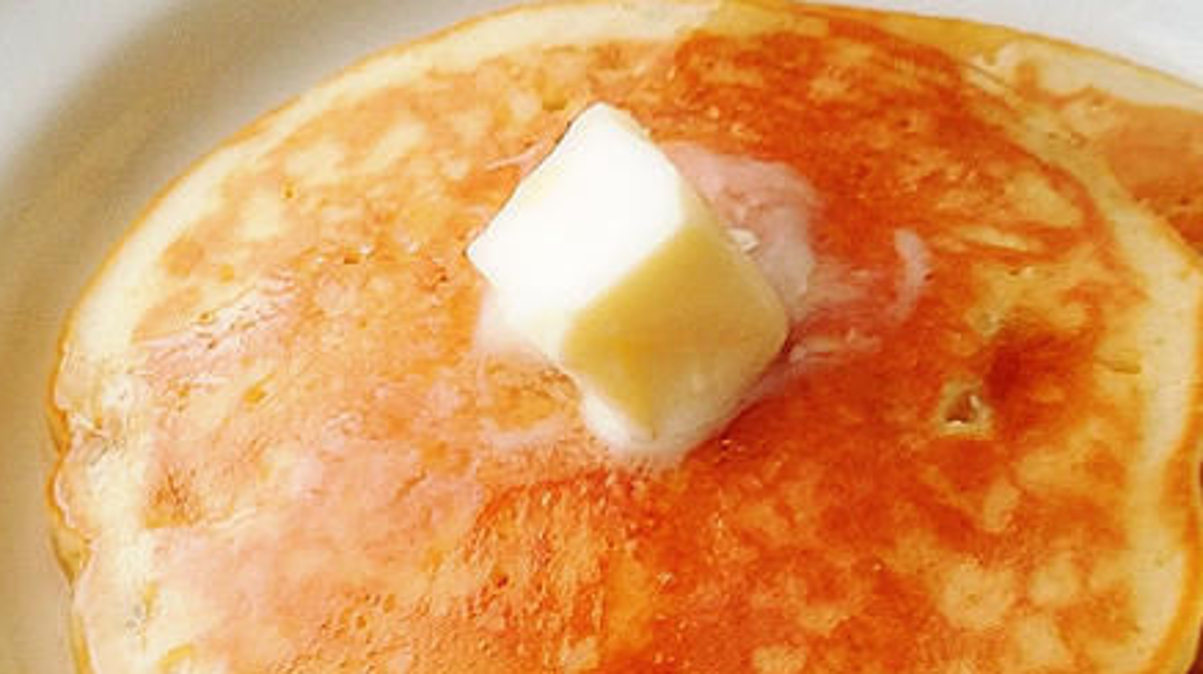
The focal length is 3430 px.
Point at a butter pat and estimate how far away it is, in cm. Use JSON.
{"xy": [631, 287], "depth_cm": 32.3}
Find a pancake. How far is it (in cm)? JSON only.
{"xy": [607, 601], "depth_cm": 32.7}
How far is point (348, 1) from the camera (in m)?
0.41
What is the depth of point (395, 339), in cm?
34.7
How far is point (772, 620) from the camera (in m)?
0.33
